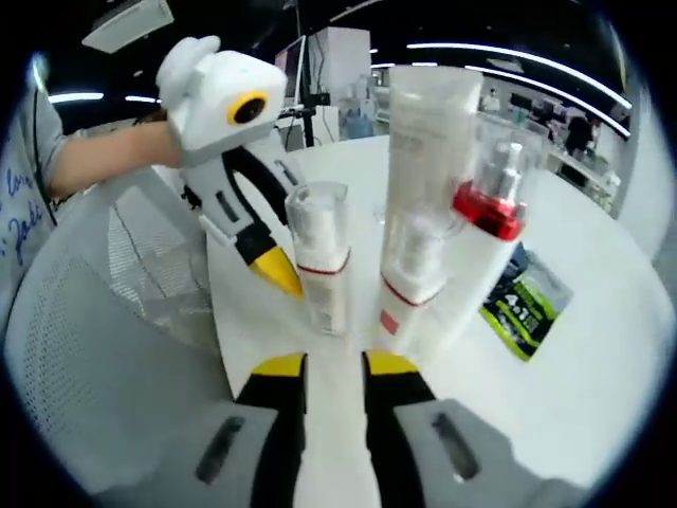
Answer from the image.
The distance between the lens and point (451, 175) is 9.5 cm.
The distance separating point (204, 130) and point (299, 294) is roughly 12.6 cm.
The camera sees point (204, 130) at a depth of 9.8 cm.
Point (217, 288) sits 22.1 cm from the camera.
